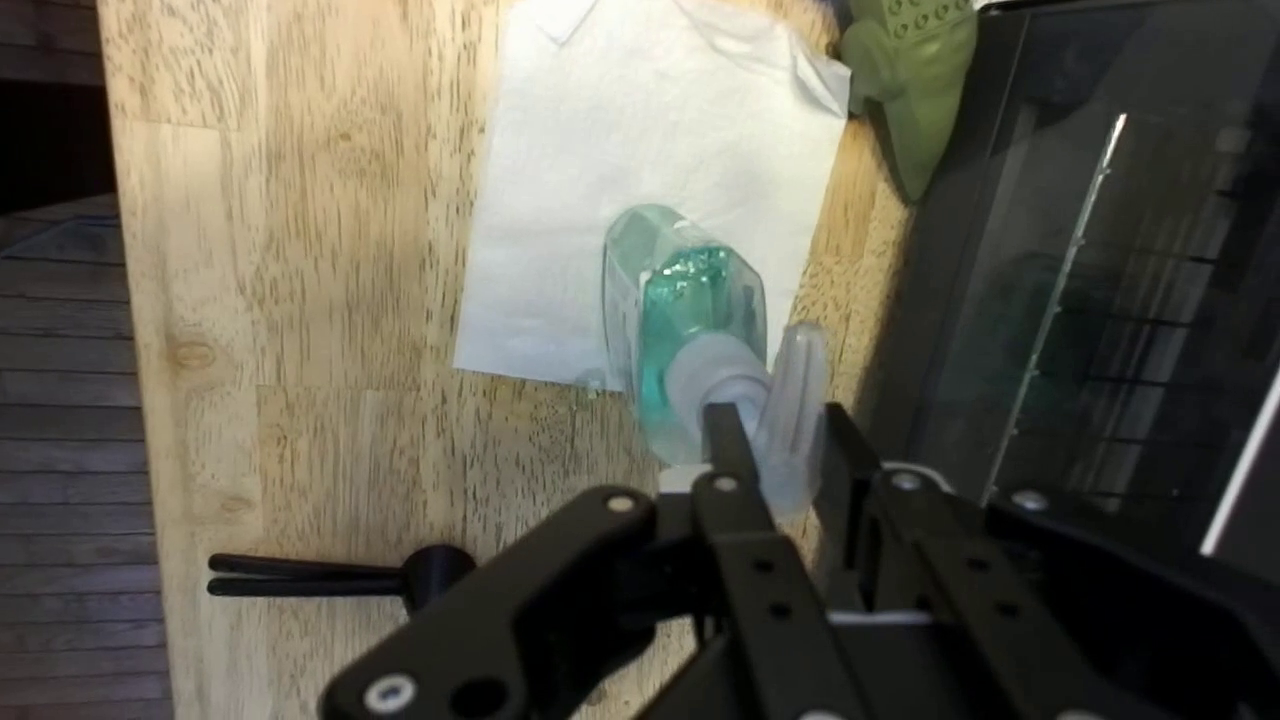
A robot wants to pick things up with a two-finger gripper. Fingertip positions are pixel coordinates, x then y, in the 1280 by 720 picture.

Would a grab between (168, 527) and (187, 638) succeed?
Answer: No

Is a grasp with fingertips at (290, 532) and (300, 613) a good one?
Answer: Yes

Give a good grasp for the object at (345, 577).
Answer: [[336, 539], [344, 607]]

